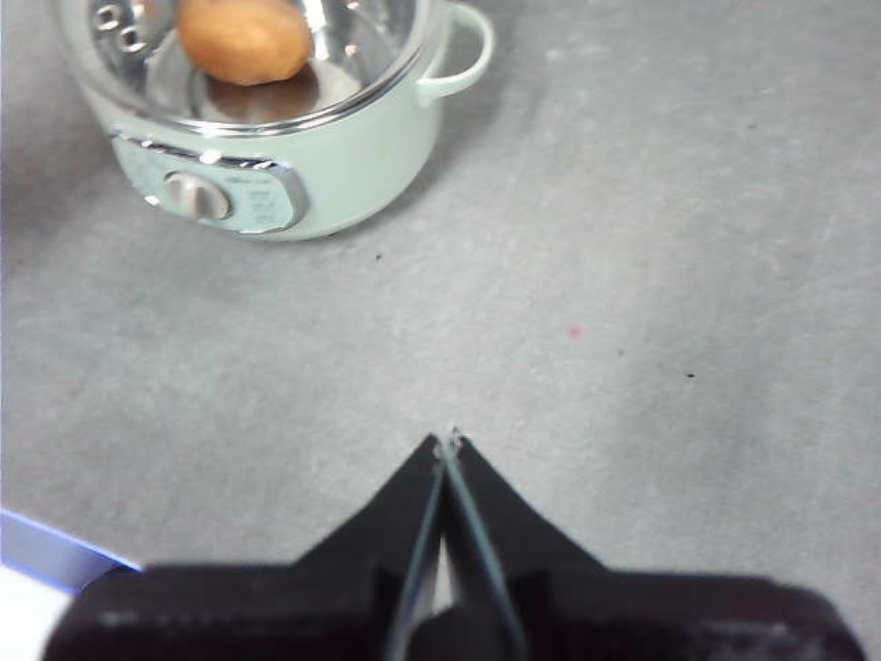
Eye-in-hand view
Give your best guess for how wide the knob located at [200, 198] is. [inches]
1.0 in
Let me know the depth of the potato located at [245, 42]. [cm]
40.8 cm
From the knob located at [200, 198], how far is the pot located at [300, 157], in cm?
6.9 cm
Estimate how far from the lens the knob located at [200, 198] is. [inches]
15.1 in
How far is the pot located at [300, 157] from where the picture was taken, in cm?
37.2 cm
